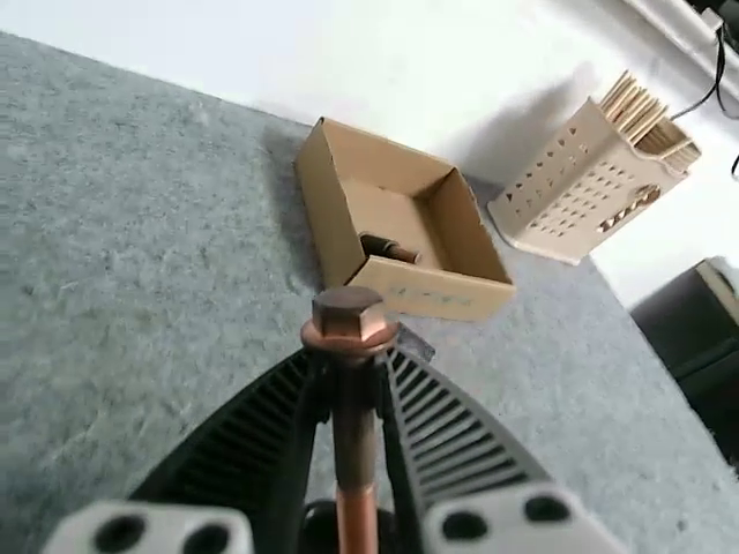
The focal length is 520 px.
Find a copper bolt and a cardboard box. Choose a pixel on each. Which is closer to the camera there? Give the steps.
Copper bolt: at (349, 329), depth ≈ 11.7 cm
Cardboard box: at (336, 186), depth ≈ 38.7 cm
Depths: 11.7 < 38.7
Answer: copper bolt
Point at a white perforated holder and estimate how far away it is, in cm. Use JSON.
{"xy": [577, 186], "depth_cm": 52.9}
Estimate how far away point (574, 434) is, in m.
0.439
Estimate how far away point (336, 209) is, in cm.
38.1
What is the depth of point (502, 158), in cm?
63.7
